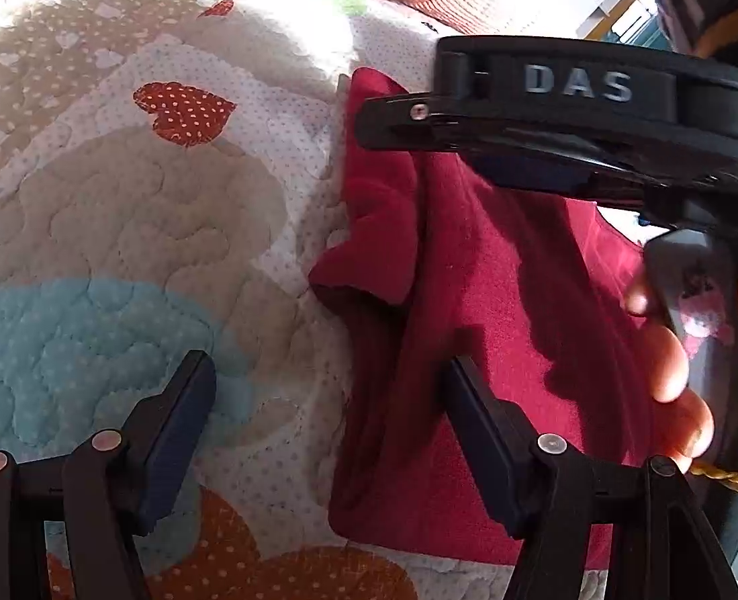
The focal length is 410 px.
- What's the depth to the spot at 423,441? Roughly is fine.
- roughly 12 cm
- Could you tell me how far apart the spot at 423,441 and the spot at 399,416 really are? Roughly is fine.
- roughly 1 cm
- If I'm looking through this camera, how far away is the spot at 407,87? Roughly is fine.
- roughly 26 cm
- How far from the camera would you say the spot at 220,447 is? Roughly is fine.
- roughly 11 cm
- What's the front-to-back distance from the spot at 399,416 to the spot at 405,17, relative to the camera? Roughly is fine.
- roughly 18 cm
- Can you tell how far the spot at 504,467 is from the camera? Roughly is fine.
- roughly 8 cm
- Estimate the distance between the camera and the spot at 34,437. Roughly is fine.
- roughly 8 cm
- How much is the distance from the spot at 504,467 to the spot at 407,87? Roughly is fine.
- roughly 25 cm
